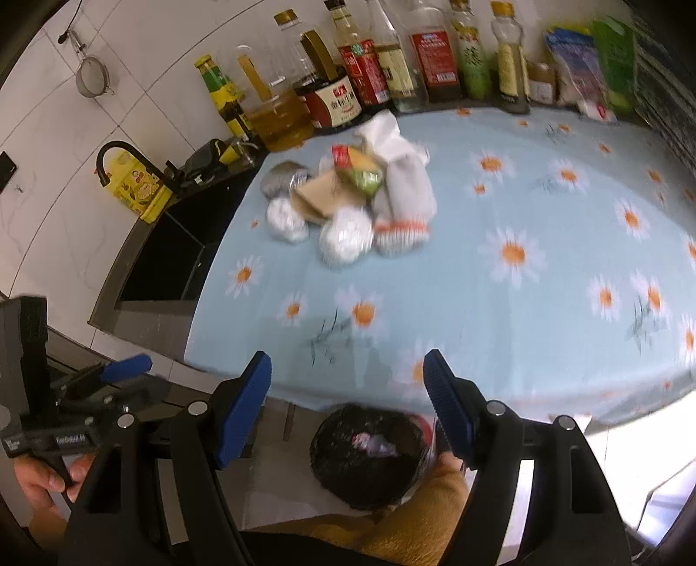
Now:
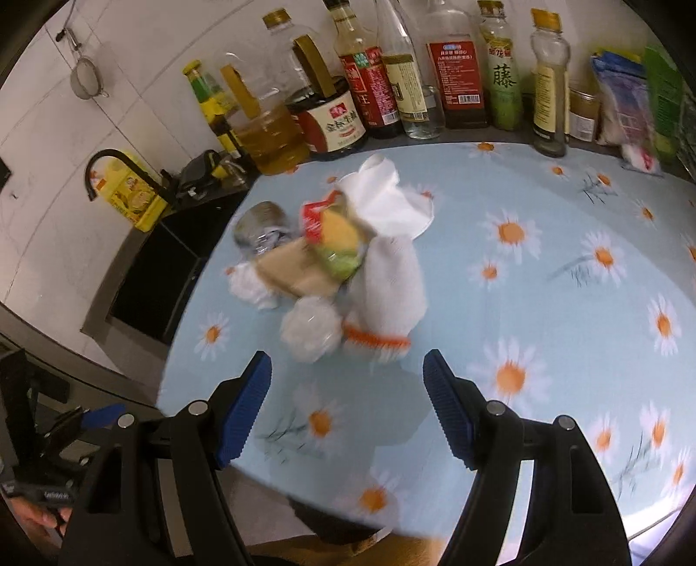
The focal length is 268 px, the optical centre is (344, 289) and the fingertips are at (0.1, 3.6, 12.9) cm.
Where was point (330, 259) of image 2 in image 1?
[360, 177]
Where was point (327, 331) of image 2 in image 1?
[363, 230]
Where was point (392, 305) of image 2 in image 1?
[413, 200]
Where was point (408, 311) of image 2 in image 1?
[426, 205]
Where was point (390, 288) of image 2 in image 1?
[410, 189]
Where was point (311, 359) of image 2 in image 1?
[351, 255]
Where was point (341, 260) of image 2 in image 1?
[369, 177]
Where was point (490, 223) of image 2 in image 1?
[474, 159]
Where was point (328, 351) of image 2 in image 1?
[365, 248]
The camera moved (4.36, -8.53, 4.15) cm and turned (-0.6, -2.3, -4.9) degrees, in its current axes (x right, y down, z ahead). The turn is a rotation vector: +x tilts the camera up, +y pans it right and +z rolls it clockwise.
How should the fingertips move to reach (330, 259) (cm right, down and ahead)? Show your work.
In image 1: (360, 177)
Lens distortion: too large to triangulate
Depth ≈ 19.8 cm
Right of the camera = (x - centre x) × depth / focal length = (330 - 344) × 19.8 / 268 = -1.0 cm
Down from the camera = (y - centre y) × depth / focal length = (259 - 289) × 19.8 / 268 = -2.2 cm
Offset = (right, down, depth) - fingertips = (-1.0, -2.2, 19.8) - (0.1, 3.6, 12.9) = (-1.1, -5.8, 6.9) cm
Would closing now pinch that exact spot? no
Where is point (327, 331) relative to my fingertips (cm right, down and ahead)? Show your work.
In image 1: (363, 230)
Lens distortion: small
Corrected for the turn = (363, 230) rotated by (0.6, 2.3, 4.9) degrees = (379, 229)
Parallax in y = 229 - 331 = -102 px
Pixels from centre = 229 - 289 = -60 px
Depth = (focal length × move down - pixels from centre × move ahead) / parallax = (268 × (-8.53) - (-60) × 4.15) / (-102) = (-2286.04 - (-249)) / (-102) = -2037.04 / (-102) = 20.0 cm
Right of the camera = (x - centre x) × depth / focal length = (327 - 344) × 20.0 / 268 = -1.3 cm
Down from the camera = (y - centre y) × depth / focal length = (331 - 289) × 20.0 / 268 = 3.1 cm
Offset = (right, down, depth) - fingertips = (-1.3, 3.1, 20.0) - (0.1, 3.6, 12.9) = (-1.4, -0.5, 7.1) cm
Would closing now pinch that exact spot? no
